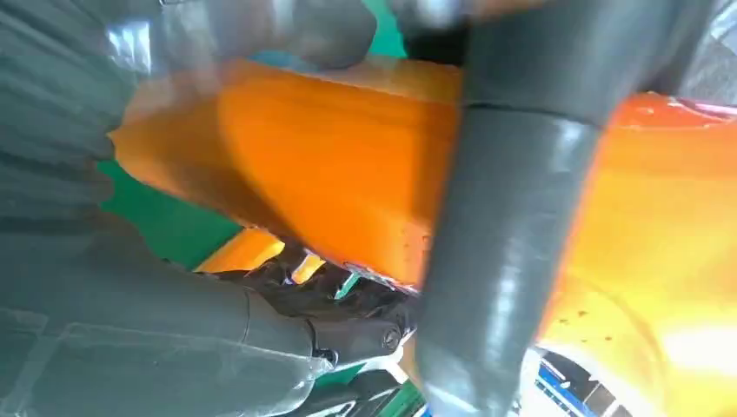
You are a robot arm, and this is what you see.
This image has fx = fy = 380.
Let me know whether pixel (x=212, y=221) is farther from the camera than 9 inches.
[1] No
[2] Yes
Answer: 2
